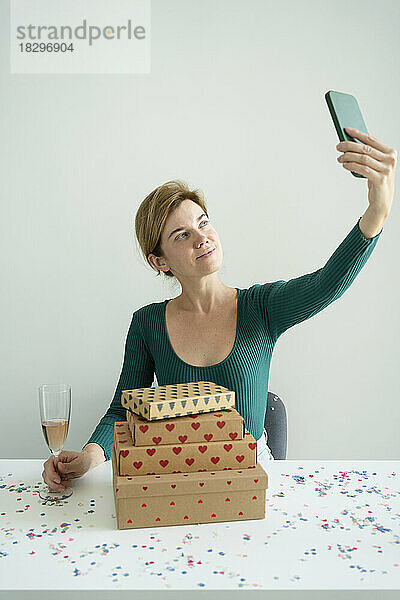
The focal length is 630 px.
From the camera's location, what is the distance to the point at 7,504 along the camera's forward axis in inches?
53.2

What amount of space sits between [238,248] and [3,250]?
3.36 ft

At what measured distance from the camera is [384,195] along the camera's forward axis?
1.31 metres

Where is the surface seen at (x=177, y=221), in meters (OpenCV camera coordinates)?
(-0.07, -0.23, 1.83)

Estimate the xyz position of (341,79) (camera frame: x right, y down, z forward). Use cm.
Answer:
(60, -94, 268)

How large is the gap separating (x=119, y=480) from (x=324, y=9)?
2250mm

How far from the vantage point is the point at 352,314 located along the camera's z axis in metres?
2.76

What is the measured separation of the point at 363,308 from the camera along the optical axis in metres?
2.76

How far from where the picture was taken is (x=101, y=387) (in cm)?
277

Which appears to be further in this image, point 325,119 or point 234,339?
point 325,119

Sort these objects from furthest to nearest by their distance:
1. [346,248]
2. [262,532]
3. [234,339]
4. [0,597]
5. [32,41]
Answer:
[32,41] > [234,339] > [346,248] > [262,532] > [0,597]

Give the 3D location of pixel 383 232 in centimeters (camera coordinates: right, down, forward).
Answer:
(80, -30, 274)

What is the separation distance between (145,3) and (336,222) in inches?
48.4

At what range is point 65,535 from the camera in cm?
118

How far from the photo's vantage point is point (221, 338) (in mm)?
1802

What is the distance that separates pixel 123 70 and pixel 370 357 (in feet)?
5.40

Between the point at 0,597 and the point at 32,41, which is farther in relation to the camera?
the point at 32,41

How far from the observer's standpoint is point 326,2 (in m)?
2.66

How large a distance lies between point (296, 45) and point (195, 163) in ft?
2.16

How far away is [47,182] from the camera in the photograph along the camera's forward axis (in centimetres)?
271

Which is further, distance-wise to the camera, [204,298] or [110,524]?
[204,298]

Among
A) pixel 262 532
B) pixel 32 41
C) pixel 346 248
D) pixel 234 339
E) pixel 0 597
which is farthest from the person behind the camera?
pixel 32 41

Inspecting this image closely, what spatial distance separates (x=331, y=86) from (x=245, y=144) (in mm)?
441
